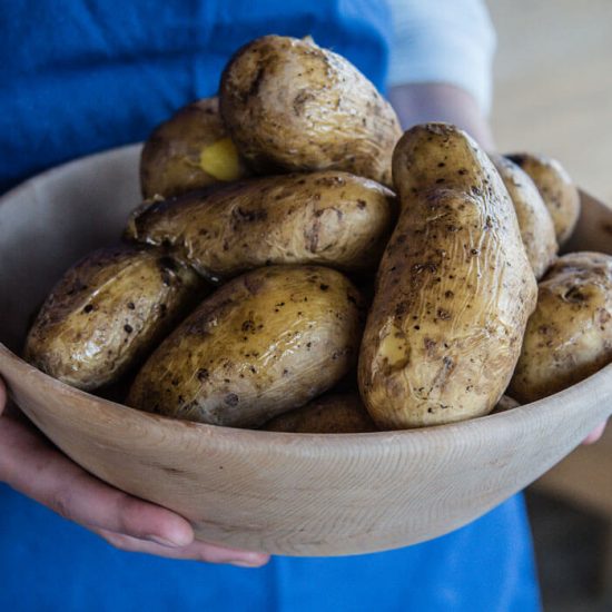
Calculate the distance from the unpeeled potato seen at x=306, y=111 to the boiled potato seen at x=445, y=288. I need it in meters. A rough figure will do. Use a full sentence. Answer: Measured in 3D, the distance from the unpeeled potato seen at x=306, y=111 to the boiled potato seen at x=445, y=288 is 0.11 metres.
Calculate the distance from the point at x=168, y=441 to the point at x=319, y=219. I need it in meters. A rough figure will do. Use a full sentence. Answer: Measured in 3D, the distance from the point at x=168, y=441 to the point at x=319, y=219 is 0.12 metres.
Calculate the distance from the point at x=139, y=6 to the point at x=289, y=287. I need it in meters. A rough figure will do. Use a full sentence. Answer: Measured in 3D, the distance from the point at x=139, y=6 to the point at x=289, y=287 is 0.24 metres.
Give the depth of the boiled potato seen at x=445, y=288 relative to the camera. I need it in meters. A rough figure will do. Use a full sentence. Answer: Relative to the camera, the boiled potato seen at x=445, y=288 sits at a depth of 0.44 metres.
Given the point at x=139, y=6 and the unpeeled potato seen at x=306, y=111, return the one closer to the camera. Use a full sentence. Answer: Measured from the camera, the closer of the point at x=139, y=6 and the unpeeled potato seen at x=306, y=111 is the unpeeled potato seen at x=306, y=111.
